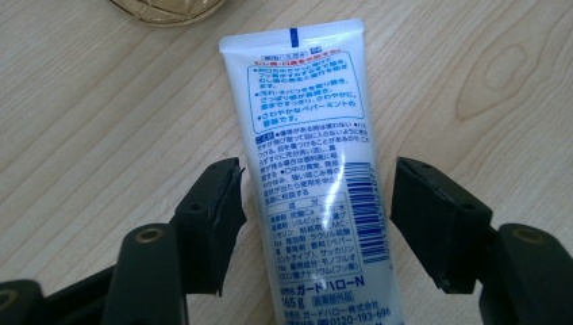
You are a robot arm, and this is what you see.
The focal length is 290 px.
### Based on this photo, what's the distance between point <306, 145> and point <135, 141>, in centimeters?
Around 7.9 centimeters

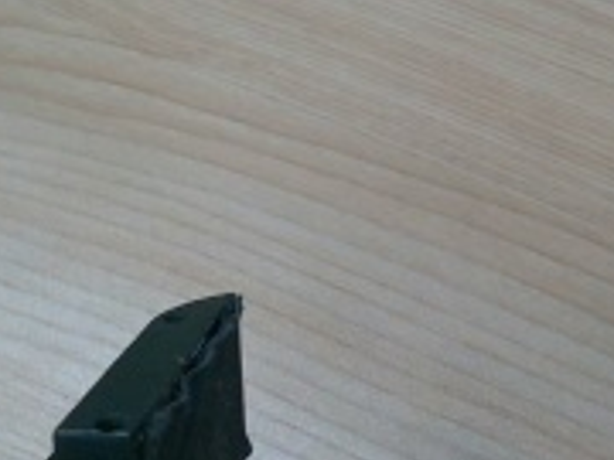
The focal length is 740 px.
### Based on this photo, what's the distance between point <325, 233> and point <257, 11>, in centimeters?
Around 8.0 centimeters

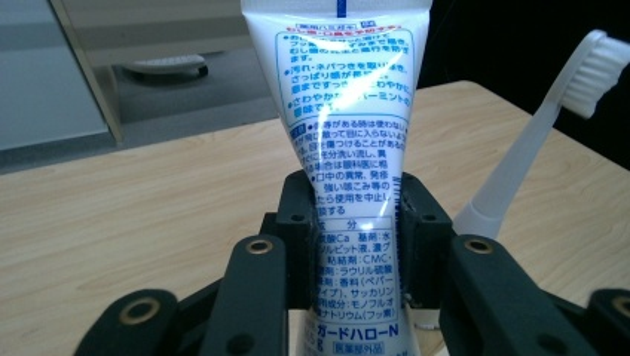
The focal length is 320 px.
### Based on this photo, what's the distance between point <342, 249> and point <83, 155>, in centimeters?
Around 140.1 centimeters

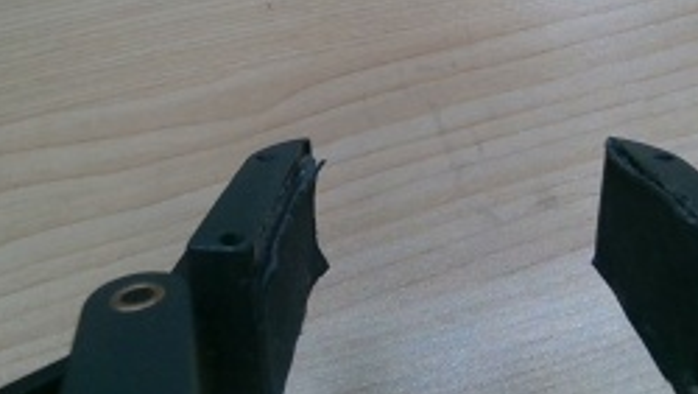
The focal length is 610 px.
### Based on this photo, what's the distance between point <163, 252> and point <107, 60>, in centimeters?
Around 7.7 centimeters

